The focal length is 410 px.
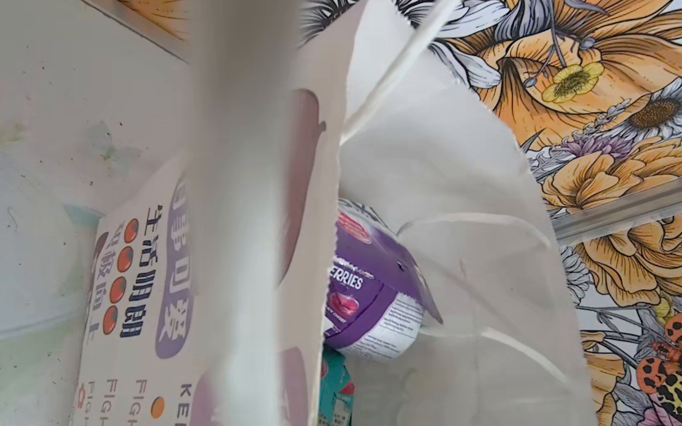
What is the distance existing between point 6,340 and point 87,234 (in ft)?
0.28

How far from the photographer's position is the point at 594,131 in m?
0.60

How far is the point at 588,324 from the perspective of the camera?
0.76 m

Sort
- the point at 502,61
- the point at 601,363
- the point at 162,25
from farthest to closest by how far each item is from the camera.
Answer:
1. the point at 601,363
2. the point at 502,61
3. the point at 162,25

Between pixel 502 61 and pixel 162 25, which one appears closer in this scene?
pixel 162 25

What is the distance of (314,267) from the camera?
0.10 m

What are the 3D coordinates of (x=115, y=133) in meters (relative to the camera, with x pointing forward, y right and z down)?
(0.349, -0.196, -0.064)

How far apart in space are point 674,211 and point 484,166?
2.223 feet

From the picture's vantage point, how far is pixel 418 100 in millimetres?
197

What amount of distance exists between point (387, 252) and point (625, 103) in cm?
51.0

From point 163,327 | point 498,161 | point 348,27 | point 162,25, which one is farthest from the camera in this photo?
point 162,25

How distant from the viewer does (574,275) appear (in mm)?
804

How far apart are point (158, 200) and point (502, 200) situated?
190mm

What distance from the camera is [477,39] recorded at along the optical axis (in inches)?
18.50

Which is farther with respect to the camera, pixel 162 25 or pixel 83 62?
pixel 162 25

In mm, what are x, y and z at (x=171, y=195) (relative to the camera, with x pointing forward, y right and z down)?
(213, -90, -9)

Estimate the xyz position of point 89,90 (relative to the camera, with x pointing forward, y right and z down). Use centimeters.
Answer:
(34.6, -21.5, -9.7)

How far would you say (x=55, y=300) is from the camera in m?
0.28

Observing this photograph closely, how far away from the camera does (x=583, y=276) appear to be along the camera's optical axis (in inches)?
31.12

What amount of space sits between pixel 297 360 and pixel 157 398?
0.11 metres

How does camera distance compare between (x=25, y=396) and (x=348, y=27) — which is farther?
(x=25, y=396)

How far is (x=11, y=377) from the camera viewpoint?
0.24m

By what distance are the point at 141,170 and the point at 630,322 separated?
0.78m
